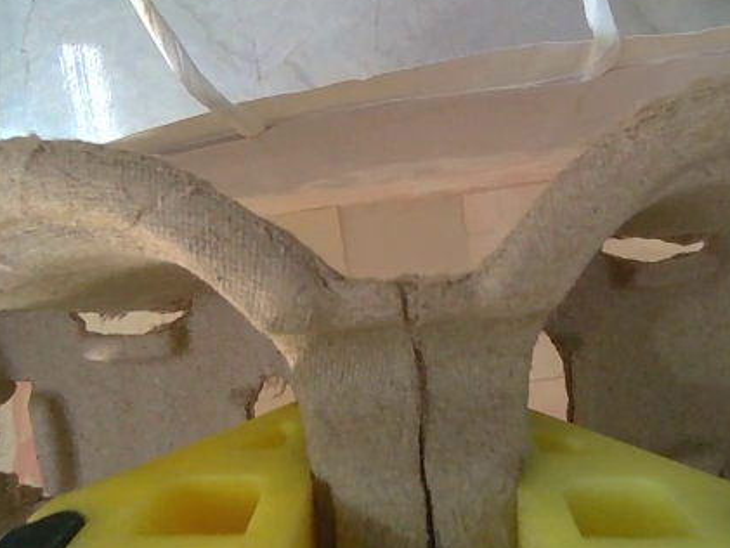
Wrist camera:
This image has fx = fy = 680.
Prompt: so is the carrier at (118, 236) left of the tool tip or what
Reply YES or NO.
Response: YES

